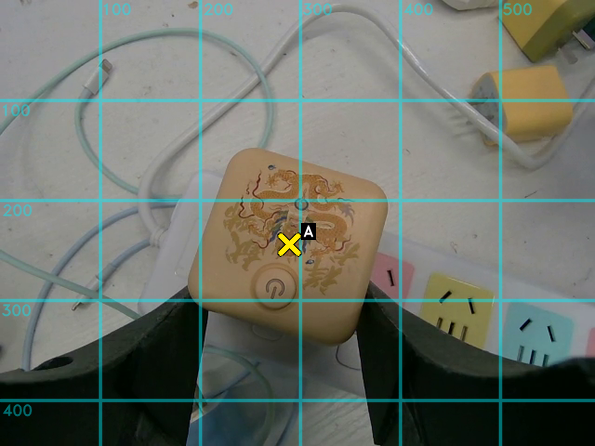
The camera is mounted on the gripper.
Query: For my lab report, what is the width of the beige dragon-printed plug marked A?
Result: 54mm
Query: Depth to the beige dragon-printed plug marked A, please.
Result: 112mm
